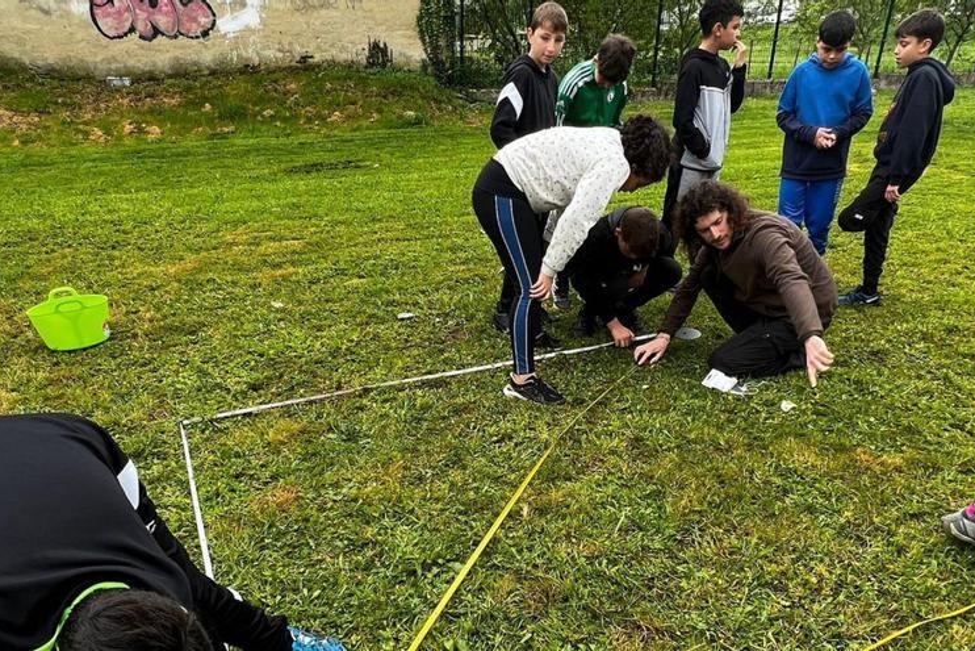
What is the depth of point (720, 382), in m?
3.125
